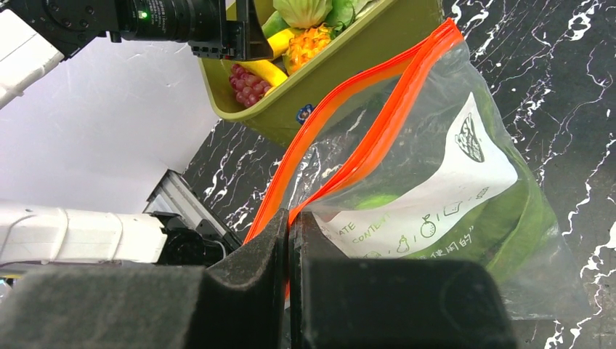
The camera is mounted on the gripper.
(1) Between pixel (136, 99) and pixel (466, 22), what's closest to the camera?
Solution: pixel (466, 22)
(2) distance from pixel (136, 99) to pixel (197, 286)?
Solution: 0.720 m
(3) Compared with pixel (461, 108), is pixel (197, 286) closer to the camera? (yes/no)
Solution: yes
